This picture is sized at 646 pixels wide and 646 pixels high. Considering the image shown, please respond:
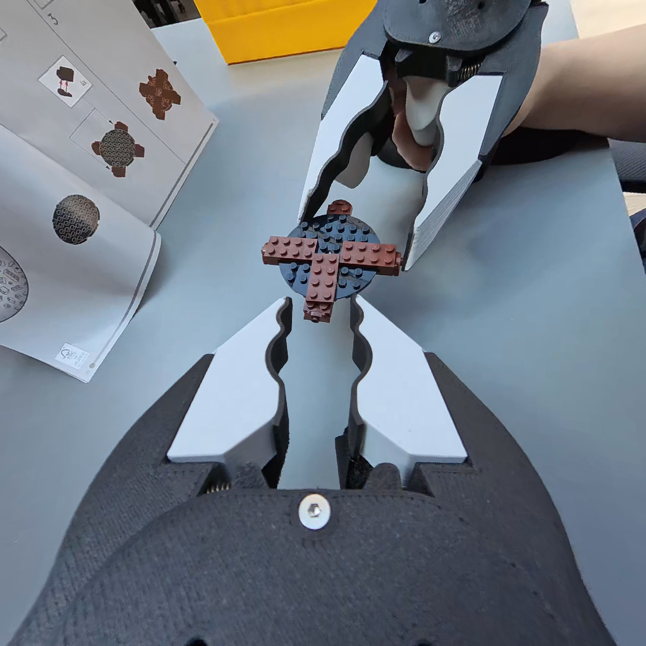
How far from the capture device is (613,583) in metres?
0.134

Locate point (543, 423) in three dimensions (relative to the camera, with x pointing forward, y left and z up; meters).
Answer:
(0.166, -0.135, -0.062)

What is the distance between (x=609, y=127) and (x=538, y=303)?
17.7cm

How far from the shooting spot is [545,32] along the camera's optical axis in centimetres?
31.1

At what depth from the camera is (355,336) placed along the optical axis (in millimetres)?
104

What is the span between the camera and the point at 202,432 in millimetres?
69

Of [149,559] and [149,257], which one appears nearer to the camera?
[149,559]

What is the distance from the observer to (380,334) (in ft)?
0.339

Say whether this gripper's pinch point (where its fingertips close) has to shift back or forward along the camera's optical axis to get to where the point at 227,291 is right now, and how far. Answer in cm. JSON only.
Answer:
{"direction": "forward", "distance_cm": 10.2}

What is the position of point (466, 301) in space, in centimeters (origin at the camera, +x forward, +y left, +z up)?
(20.6, -10.9, 1.6)

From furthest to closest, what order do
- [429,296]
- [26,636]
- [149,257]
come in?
[149,257] > [429,296] > [26,636]

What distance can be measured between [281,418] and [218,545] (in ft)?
0.097

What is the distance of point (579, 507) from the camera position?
147mm

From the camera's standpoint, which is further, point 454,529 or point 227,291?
point 227,291

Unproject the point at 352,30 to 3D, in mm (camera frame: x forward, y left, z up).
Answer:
(368, -40, 397)

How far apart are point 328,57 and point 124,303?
0.430 meters

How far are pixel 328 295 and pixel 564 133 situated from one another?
0.271 metres

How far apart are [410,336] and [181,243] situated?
0.838 ft

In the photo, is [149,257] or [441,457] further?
[149,257]

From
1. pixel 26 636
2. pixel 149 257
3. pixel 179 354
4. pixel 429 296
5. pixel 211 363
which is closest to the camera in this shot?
pixel 26 636

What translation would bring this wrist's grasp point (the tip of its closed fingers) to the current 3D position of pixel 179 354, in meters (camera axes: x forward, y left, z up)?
(0.085, 0.125, -0.042)

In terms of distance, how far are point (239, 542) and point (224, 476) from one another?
0.021 m

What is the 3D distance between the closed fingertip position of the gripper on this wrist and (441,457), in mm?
105

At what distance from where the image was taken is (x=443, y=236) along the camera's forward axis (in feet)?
0.764

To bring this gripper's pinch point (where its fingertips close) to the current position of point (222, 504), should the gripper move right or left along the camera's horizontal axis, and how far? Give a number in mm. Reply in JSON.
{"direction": "left", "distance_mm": 18}

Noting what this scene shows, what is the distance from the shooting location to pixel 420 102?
16.9 cm

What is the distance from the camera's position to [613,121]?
0.733 feet
